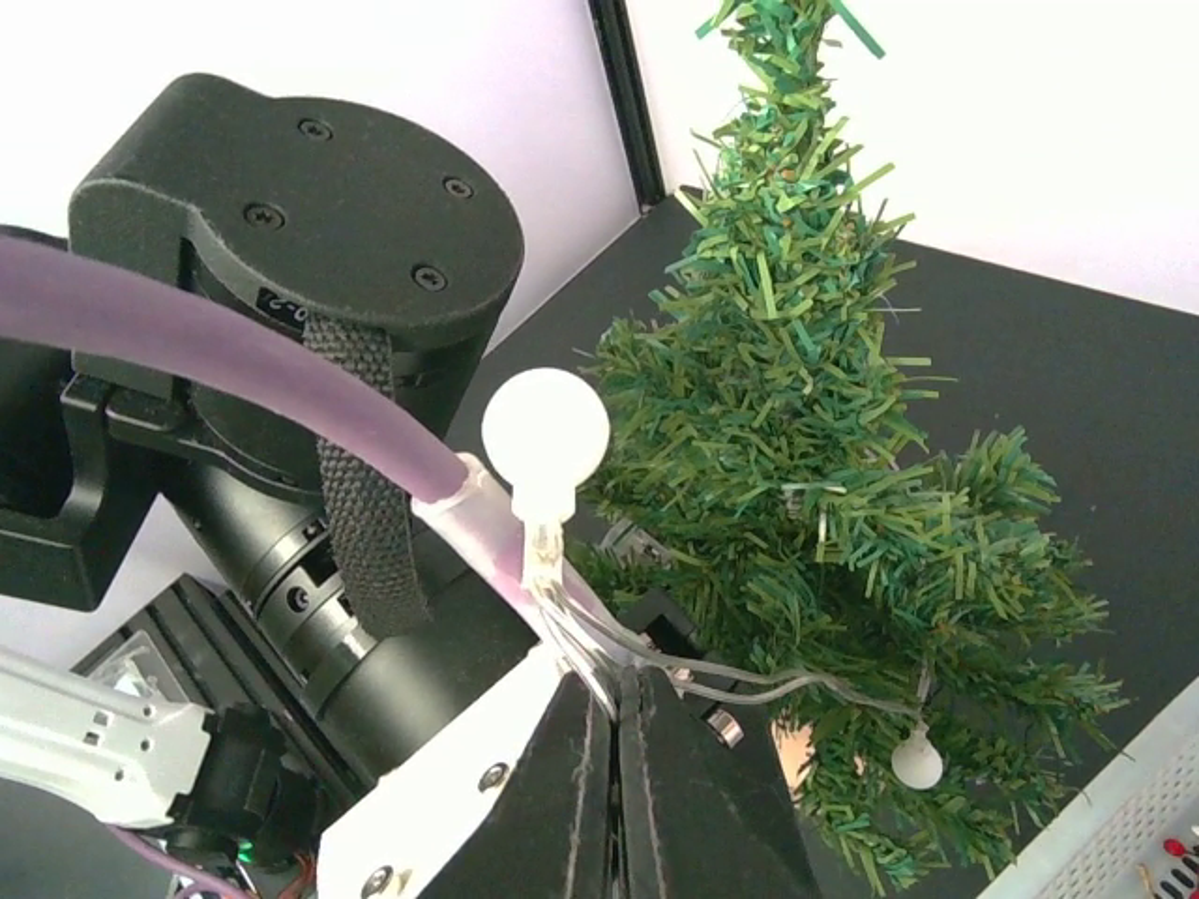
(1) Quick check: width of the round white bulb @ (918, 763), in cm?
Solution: 1.5 centimeters
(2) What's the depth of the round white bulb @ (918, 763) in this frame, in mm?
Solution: 239 millimeters
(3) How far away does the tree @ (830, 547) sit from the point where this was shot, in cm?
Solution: 23.8 centimeters
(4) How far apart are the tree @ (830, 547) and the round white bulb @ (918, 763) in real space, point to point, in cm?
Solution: 7.7 centimeters
